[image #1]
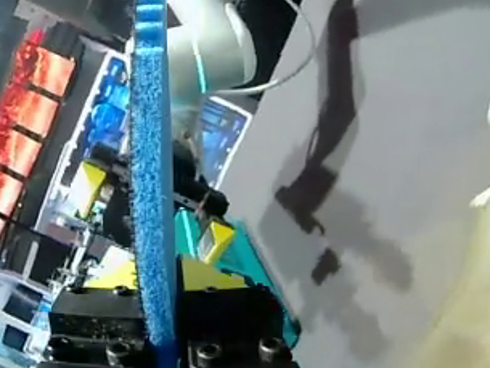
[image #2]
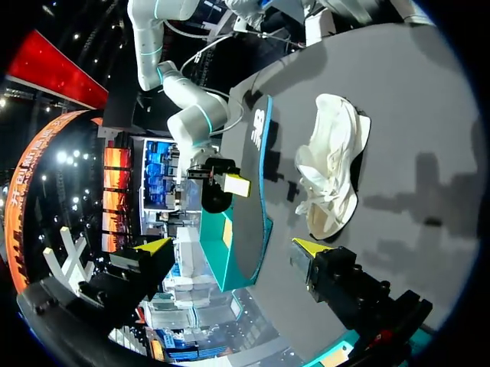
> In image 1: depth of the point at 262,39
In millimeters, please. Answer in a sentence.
The point at 262,39 sits 2175 mm from the camera.
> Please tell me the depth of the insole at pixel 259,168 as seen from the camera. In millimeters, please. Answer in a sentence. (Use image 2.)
The insole at pixel 259,168 has a depth from the camera of 188 mm.
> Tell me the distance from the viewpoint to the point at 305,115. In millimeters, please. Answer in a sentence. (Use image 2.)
The range from the camera to the point at 305,115 is 401 mm.
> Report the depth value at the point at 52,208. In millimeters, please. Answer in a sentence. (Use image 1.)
From the lens, the point at 52,208 is about 5692 mm away.
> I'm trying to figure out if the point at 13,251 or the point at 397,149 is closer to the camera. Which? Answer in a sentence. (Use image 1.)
Weighing the point at 13,251 against the point at 397,149 for camera distance, the nearer is the point at 397,149.
